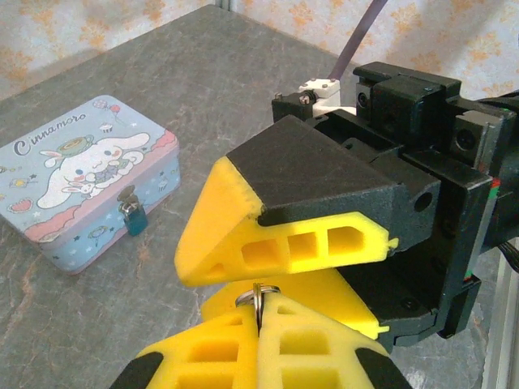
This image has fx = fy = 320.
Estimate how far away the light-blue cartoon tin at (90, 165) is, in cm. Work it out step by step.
Actual size ≈ 17.3 cm
Edge pixels: (18, 230), (145, 117)
Apparent size = √((145 - 18)² + (230 - 117)²) = 170 px
Depth = focal length · actual size / apparent size = 320 · 17.3 / 170 = 32.6 cm
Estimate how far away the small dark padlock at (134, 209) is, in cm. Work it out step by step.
Actual size ≈ 2.2 cm
Edge pixels: (123, 214), (142, 206)
Apparent size = √((142 - 123)² + (214 - 206)²) = 21 px
Depth = focal length · actual size / apparent size = 320 · 2.2 / 21 = 33.5 cm
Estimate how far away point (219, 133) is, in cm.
48.2
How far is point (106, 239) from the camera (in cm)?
33.6
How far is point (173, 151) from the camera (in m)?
0.356
